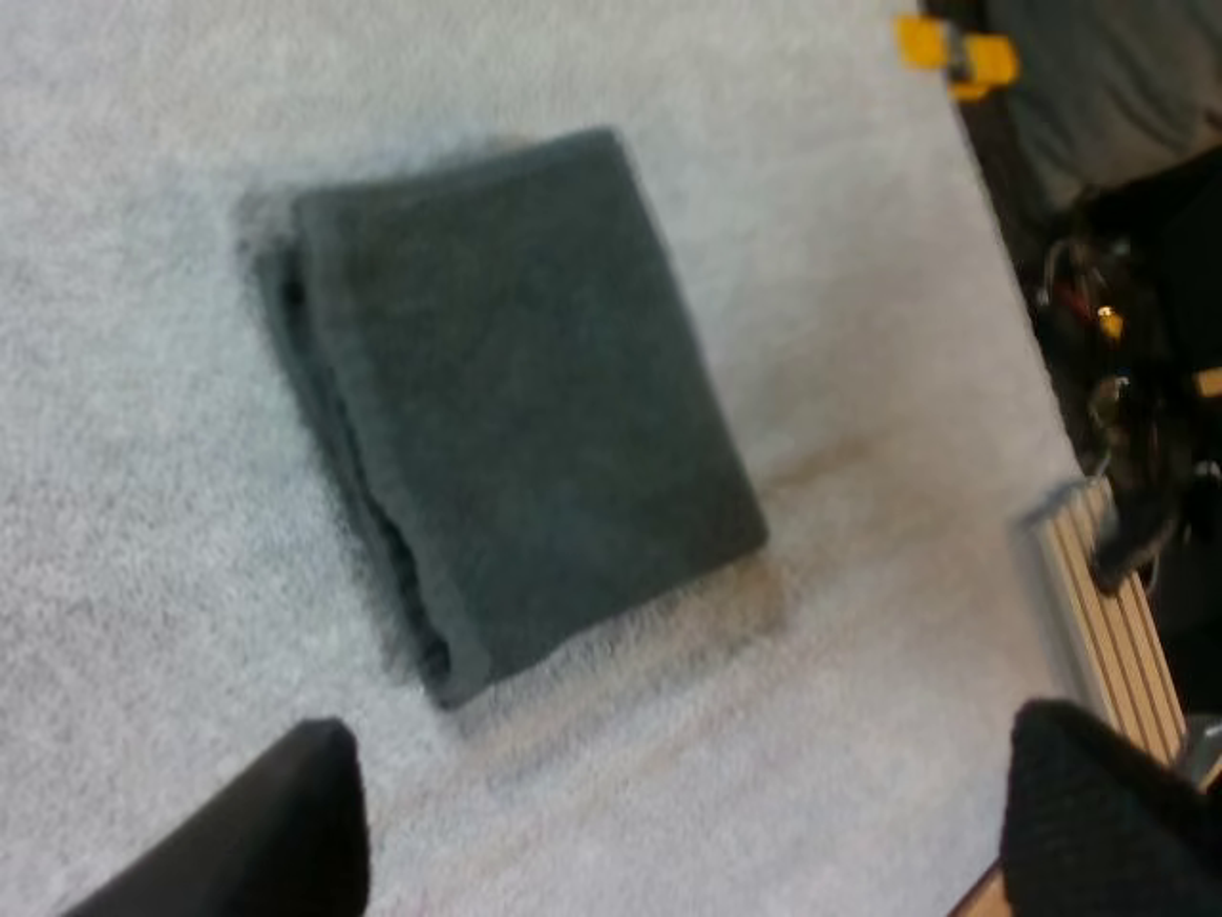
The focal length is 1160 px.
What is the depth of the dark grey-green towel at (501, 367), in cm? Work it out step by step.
True size ≈ 14.5 cm
Edges: (419, 178), (610, 616)
Apparent size = √((610 - 419)² + (616 - 178)²) = 478 px
Depth = focal length × true size / apparent size = 1160 × 14.5 / 478 = 35.2 cm
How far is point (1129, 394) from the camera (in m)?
1.15
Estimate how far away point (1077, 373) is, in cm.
110.8
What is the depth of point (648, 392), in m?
0.39
